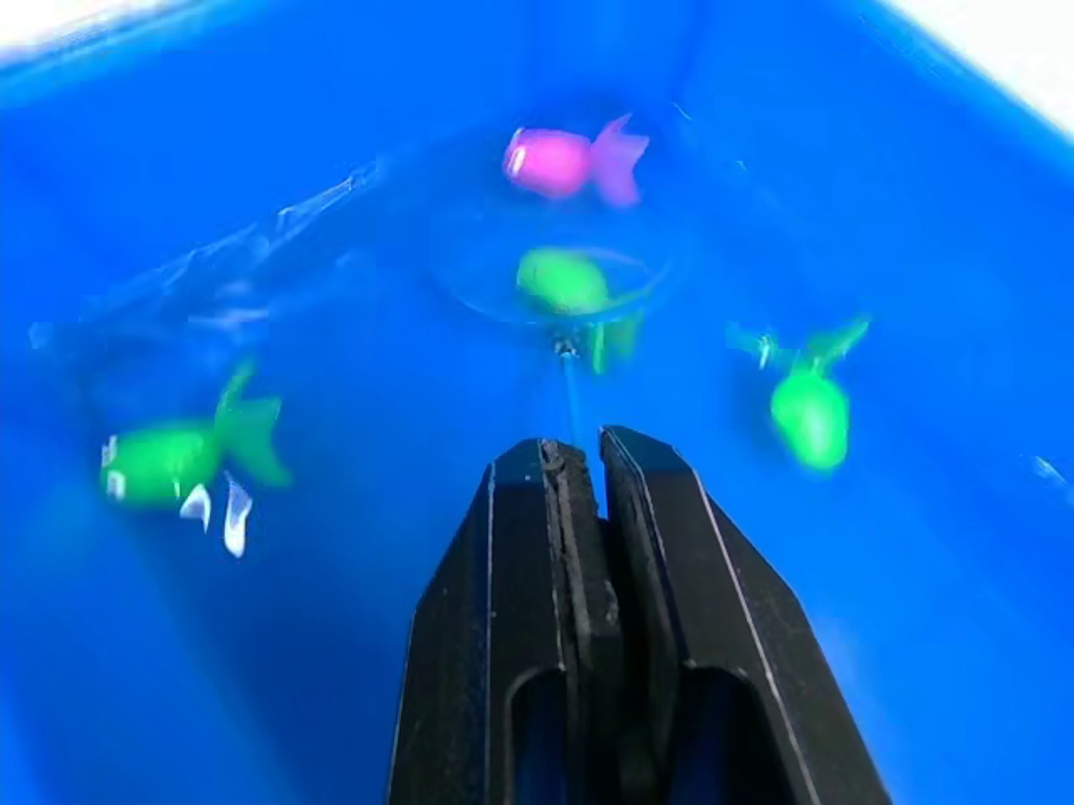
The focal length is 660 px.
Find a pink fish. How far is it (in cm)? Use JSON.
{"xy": [573, 161], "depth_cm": 18.0}
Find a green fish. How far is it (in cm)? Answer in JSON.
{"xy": [561, 277], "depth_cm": 16.7}
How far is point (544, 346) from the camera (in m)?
0.161
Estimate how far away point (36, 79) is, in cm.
12.0
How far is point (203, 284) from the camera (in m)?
0.165
